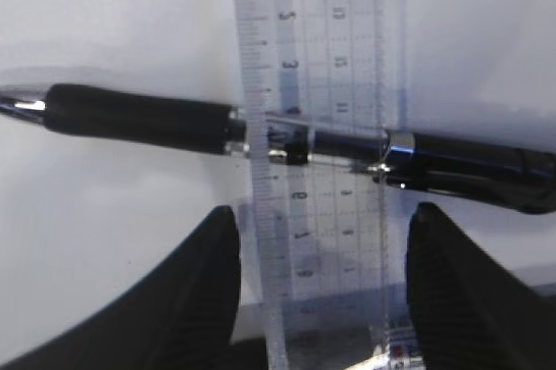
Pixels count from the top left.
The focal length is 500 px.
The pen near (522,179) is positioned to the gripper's right.
